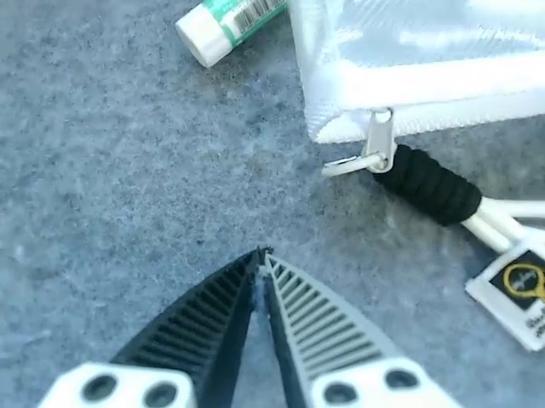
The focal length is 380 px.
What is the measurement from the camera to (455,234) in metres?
0.133

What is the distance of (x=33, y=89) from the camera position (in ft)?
0.529

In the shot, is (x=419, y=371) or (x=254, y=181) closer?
(x=419, y=371)

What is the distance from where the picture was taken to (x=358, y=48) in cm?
14.3

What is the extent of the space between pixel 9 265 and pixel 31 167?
3.9 centimetres

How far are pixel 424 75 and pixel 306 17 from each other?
0.133 ft

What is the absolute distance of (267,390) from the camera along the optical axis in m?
0.133

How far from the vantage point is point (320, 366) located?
8.2 centimetres

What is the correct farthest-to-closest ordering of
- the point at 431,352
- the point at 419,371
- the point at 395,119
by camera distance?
1. the point at 431,352
2. the point at 395,119
3. the point at 419,371

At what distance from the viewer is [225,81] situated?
152 millimetres

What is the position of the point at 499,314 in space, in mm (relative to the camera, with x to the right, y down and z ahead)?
(73, 36, 125)

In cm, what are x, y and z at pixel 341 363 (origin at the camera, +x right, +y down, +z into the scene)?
(1.5, 3.4, 8.2)

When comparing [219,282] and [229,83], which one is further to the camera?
[229,83]

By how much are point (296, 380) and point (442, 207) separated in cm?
7.3

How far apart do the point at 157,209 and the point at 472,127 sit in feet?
0.392

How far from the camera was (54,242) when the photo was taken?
149 mm

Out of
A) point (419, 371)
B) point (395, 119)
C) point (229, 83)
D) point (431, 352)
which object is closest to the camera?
point (419, 371)

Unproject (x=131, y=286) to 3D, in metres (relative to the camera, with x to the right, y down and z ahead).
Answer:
(-0.052, 0.031, 0.143)

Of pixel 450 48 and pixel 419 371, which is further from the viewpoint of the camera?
pixel 450 48

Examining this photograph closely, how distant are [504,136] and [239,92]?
0.098 metres

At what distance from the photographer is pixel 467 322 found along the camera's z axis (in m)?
0.129

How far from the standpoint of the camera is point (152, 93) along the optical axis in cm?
15.5
